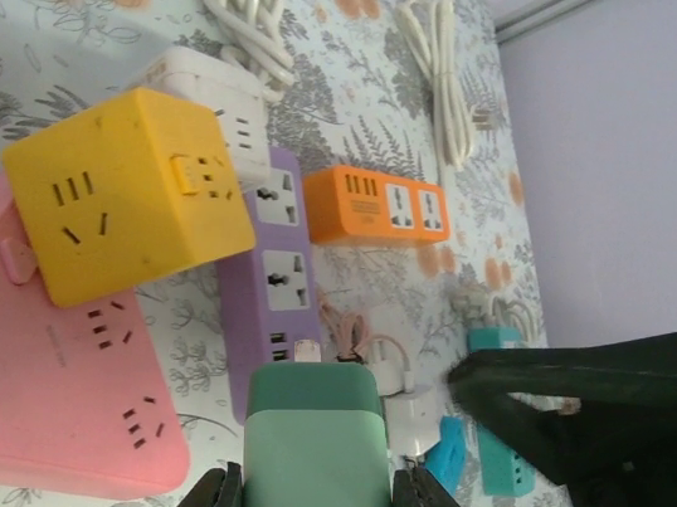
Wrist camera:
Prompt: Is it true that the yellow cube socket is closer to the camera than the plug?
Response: No.

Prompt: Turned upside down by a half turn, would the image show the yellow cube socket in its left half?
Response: No.

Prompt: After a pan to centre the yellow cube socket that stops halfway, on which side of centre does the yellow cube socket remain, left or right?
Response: Left.

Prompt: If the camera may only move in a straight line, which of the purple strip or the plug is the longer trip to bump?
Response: The purple strip.

